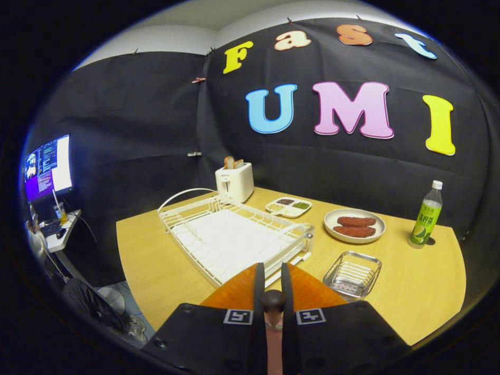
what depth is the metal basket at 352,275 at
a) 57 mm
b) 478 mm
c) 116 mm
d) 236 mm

d

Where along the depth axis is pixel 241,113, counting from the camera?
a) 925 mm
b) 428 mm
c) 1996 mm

a

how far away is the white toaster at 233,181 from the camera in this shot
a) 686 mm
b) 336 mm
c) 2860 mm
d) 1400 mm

a

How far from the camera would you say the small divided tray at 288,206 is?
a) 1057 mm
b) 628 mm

b

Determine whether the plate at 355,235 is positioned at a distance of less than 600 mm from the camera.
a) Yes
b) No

a

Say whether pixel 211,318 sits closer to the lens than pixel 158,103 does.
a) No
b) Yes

b

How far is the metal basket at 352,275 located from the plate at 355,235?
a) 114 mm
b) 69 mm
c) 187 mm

c

